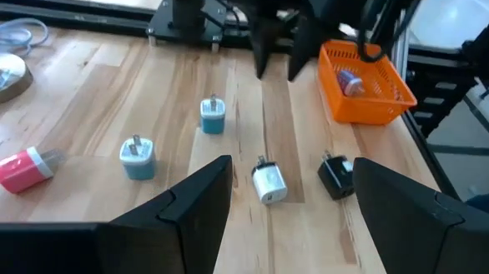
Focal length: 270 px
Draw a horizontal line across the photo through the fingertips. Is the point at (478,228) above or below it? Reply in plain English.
In the photo, the point at (478,228) is below the fingertips.
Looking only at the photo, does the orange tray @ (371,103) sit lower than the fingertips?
No.
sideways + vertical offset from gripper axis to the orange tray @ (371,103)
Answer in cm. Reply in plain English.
You'd move 12.8 cm to the right and 4.0 cm down.
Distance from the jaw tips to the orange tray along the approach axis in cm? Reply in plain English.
I'd say 25.9 cm.
